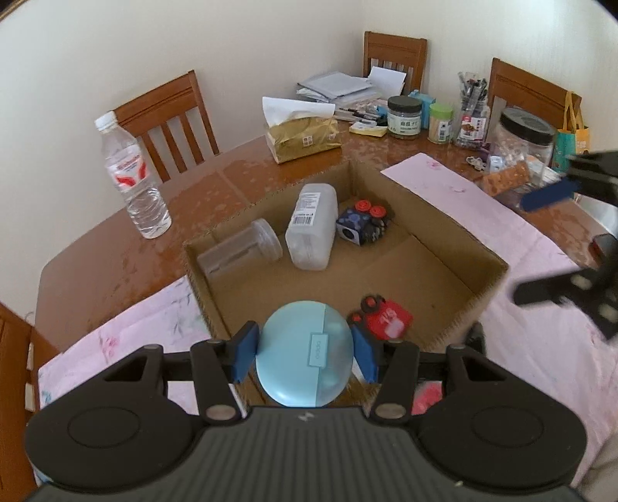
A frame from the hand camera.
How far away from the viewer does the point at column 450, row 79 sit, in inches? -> 37.5 inches
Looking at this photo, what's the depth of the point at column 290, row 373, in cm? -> 12.7 centimeters
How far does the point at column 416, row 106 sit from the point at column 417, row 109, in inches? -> 0.3 inches
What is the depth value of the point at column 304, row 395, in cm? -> 12.2 centimeters
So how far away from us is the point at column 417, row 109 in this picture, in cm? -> 47.8 centimeters
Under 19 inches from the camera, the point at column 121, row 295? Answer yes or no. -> yes
